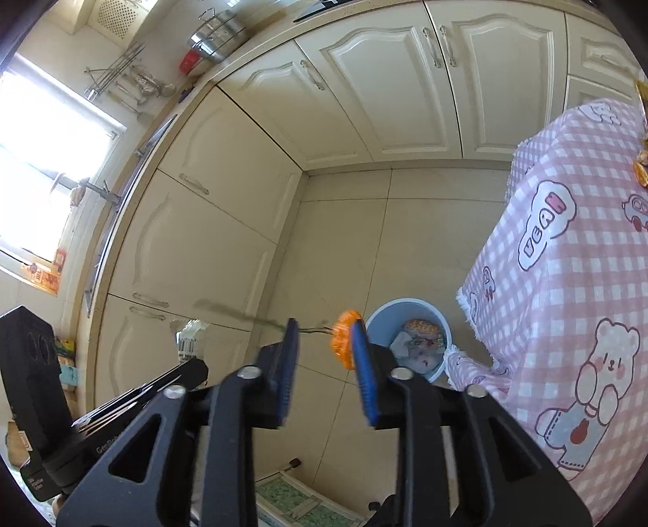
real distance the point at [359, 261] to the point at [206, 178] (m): 0.69
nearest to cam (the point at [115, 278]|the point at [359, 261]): point at [115, 278]
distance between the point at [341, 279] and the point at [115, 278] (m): 0.85
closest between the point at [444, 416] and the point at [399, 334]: point at [444, 416]
